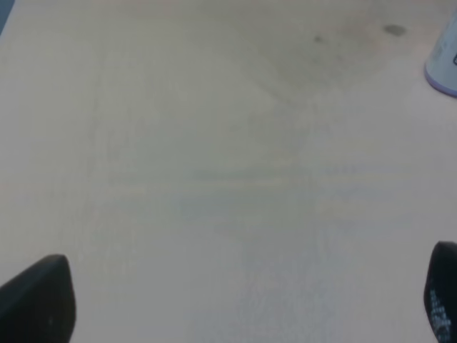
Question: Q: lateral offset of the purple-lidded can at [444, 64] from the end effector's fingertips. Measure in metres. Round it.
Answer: 0.21 metres right.

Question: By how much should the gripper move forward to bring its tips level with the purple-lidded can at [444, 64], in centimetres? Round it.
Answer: 34 centimetres.

